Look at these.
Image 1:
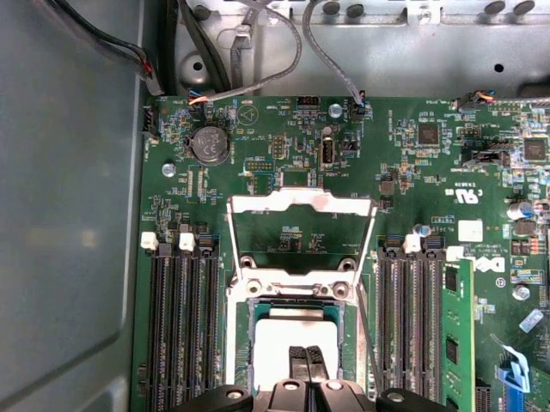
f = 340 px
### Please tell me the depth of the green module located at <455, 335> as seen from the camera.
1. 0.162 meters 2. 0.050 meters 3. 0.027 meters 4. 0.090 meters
1

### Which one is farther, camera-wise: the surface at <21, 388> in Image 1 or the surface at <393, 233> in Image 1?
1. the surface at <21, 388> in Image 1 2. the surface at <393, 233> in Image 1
2

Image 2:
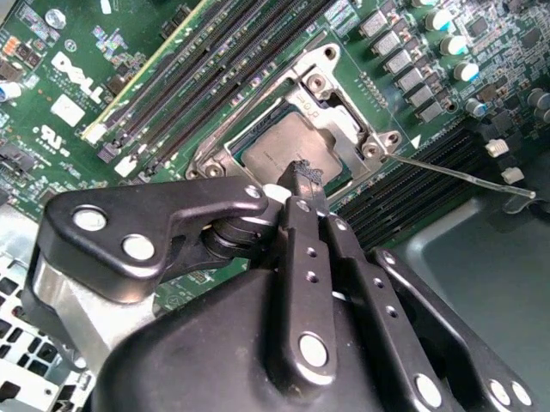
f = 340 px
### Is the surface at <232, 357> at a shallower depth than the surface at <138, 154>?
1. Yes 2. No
1

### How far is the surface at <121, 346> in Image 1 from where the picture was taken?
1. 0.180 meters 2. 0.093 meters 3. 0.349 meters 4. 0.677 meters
1

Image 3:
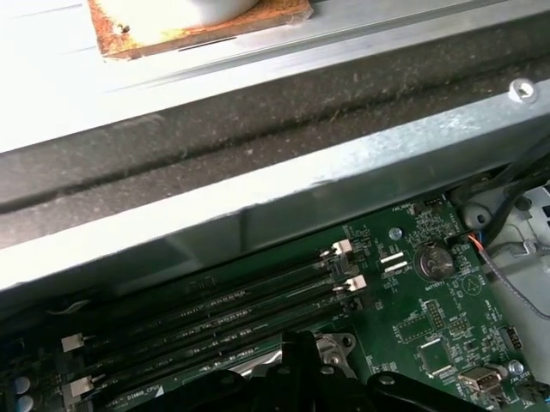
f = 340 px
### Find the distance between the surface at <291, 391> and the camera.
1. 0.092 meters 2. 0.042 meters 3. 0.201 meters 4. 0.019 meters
1

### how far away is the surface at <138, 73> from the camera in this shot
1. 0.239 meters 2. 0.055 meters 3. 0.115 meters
1

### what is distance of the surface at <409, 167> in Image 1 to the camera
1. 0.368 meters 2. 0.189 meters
2

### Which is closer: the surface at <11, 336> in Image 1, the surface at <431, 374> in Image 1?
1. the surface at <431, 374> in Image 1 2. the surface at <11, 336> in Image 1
2

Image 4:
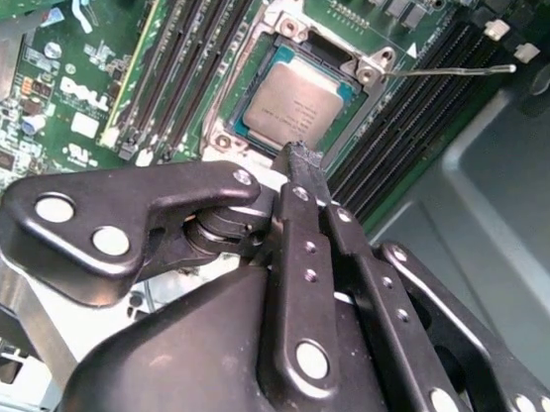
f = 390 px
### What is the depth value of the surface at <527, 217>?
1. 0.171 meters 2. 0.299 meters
1

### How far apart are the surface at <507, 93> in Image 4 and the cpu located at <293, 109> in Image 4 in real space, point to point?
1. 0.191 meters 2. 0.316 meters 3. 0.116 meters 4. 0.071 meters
3

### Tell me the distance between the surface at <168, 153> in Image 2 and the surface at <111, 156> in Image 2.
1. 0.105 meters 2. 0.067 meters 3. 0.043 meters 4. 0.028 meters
4

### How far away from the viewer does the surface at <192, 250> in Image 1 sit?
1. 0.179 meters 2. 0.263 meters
1

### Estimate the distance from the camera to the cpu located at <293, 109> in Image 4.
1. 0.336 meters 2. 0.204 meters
2

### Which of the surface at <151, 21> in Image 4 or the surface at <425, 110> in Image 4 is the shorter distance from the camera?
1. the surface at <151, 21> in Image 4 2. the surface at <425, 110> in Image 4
1

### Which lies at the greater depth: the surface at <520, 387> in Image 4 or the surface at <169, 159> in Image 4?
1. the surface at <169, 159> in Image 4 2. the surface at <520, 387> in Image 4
1

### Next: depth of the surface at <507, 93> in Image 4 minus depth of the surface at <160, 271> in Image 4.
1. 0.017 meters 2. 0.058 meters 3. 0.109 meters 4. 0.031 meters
3

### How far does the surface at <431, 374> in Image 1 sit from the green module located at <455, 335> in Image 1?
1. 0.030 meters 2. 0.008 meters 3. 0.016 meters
1

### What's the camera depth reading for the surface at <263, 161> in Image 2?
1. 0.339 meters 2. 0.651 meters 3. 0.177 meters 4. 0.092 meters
3

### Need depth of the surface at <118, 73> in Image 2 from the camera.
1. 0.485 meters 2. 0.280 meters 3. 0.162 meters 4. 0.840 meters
3

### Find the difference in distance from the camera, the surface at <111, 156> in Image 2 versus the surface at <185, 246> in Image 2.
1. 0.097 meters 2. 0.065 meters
2

